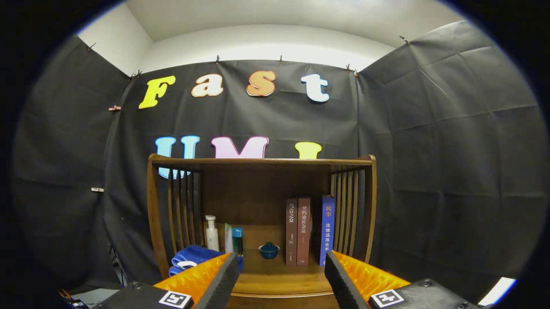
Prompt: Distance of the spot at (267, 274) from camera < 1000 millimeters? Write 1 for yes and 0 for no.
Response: 1

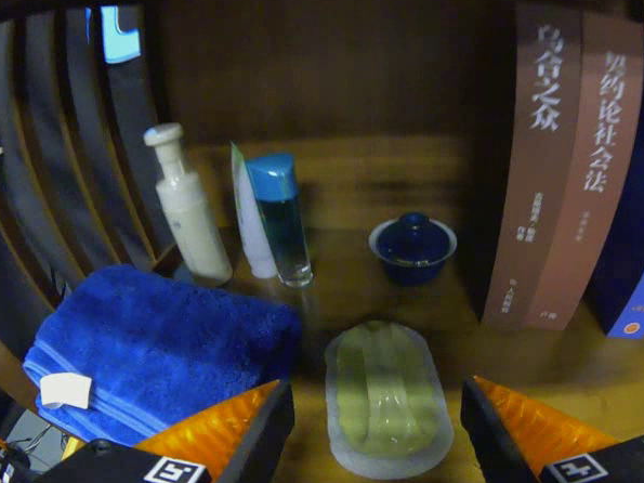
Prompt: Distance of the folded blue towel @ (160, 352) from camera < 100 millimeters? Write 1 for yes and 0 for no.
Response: 0

